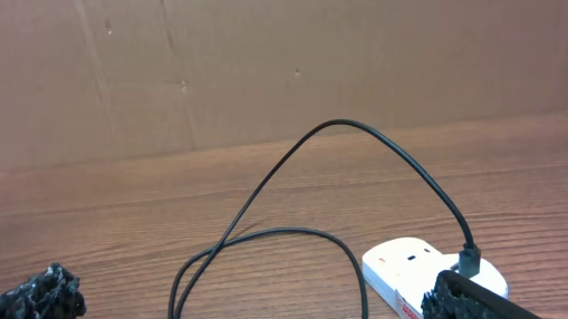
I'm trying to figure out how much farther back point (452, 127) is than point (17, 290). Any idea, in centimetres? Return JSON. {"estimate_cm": 53.0}
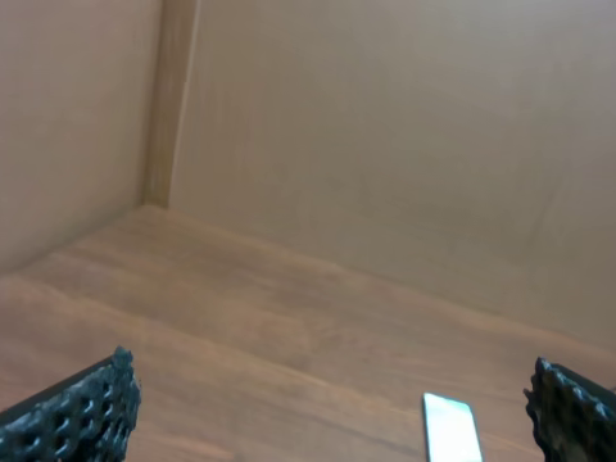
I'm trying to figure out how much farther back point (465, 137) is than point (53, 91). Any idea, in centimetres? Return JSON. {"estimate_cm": 11.3}
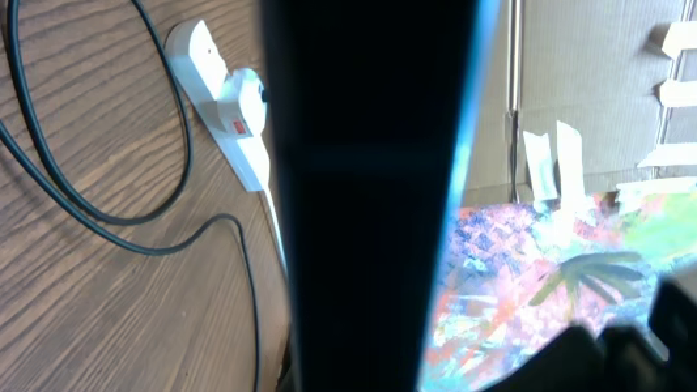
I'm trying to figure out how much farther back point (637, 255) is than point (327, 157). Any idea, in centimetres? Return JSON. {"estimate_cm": 102.3}
